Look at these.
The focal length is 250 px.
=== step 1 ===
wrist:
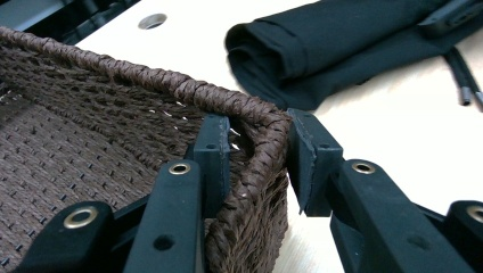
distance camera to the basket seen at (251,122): 4.4 inches
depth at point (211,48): 13.0 inches
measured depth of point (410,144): 8.0 inches
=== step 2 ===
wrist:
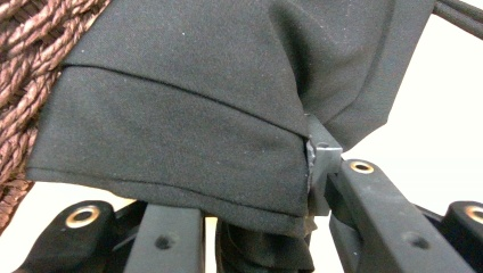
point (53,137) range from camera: 2.8 inches
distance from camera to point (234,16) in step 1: 14.6 inches
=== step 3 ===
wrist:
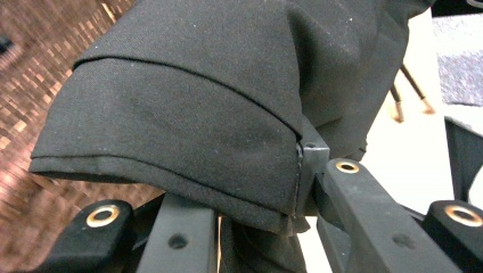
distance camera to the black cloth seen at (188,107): 2.8 inches
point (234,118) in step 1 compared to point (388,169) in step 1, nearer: point (234,118) in step 1
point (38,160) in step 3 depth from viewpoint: 2.9 inches
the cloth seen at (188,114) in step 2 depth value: 2.8 inches
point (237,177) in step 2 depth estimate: 2.9 inches
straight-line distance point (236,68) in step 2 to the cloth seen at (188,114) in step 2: 0.8 inches
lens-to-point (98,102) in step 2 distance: 2.7 inches
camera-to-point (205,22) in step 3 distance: 3.0 inches
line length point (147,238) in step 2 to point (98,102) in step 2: 1.6 inches
